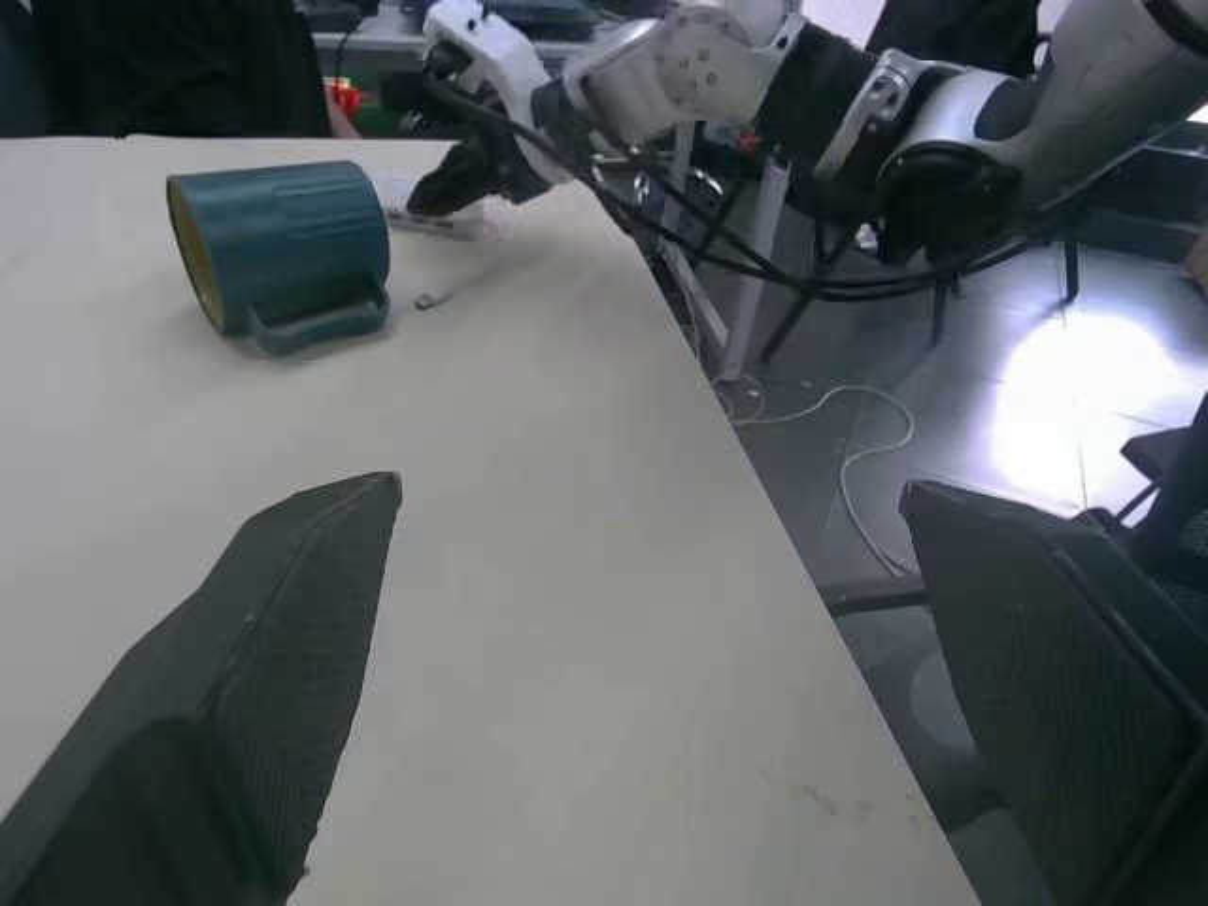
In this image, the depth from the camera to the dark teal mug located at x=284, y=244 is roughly 15.6 in.
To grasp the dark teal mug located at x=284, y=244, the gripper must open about 4.4 in.
